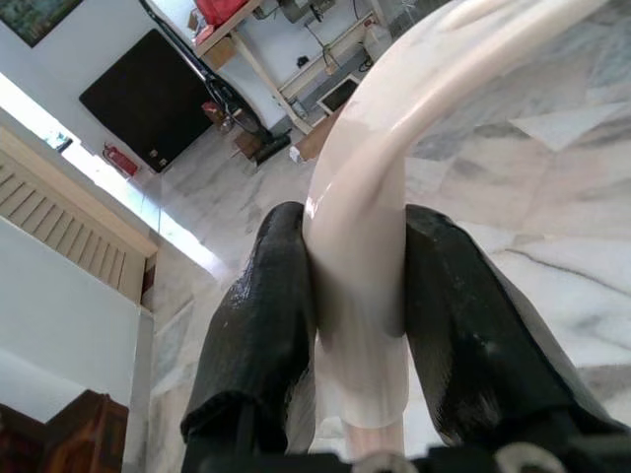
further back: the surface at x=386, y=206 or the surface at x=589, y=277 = the surface at x=589, y=277
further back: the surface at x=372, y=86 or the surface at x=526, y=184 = the surface at x=526, y=184
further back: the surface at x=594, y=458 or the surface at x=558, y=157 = the surface at x=558, y=157
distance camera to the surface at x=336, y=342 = 87 mm
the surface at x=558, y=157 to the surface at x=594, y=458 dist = 1115 mm
